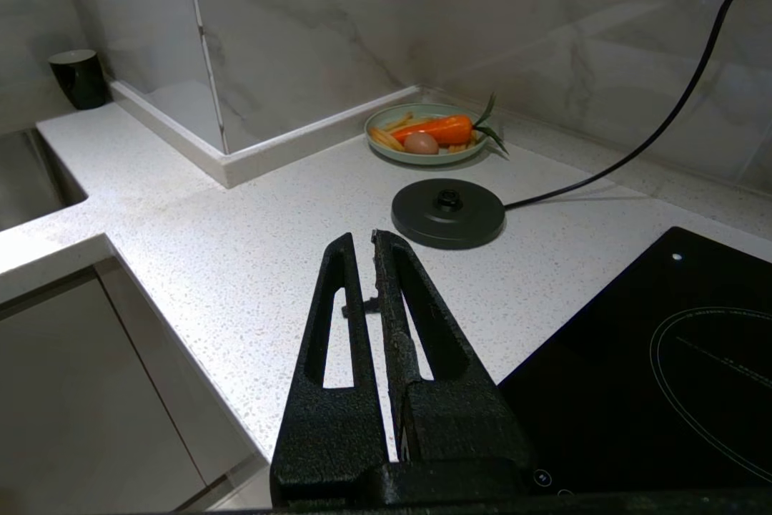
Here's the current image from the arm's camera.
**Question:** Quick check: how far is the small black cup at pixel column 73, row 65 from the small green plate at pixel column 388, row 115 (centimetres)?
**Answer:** Looks like 62.2 centimetres.

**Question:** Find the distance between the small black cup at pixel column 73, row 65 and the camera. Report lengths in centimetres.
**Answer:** 89.3 centimetres, roughly.

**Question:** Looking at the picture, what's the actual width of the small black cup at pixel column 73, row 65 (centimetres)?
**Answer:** 8.6 centimetres or so.

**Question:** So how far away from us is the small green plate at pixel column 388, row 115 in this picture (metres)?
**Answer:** Roughly 0.799 metres.

